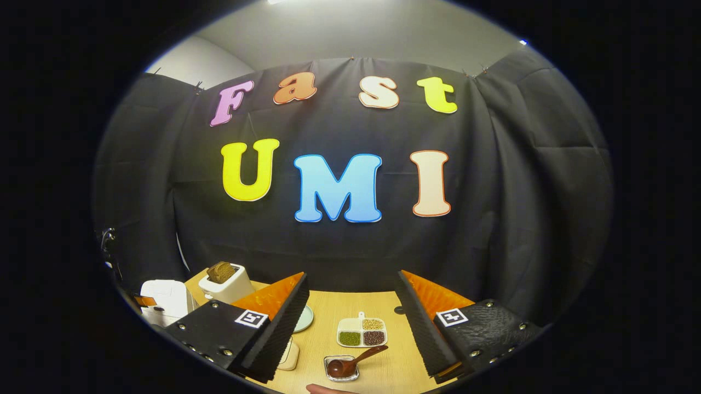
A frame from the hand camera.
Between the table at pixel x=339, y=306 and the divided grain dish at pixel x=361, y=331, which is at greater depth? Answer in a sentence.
In this photo, of the table at pixel x=339, y=306 and the divided grain dish at pixel x=361, y=331, the more distant one is the table.

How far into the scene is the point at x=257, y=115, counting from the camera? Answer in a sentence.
The z-distance from the camera to the point at x=257, y=115 is 64.5 centimetres.

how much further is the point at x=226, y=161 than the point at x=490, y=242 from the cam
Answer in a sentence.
The point at x=226, y=161 is more remote from the camera than the point at x=490, y=242 by 9.0 centimetres.

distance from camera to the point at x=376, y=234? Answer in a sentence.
The camera sees the point at x=376, y=234 at a depth of 63.7 centimetres.

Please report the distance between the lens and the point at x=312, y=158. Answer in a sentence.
Judging by eye, the point at x=312, y=158 is 63.9 centimetres from the camera.

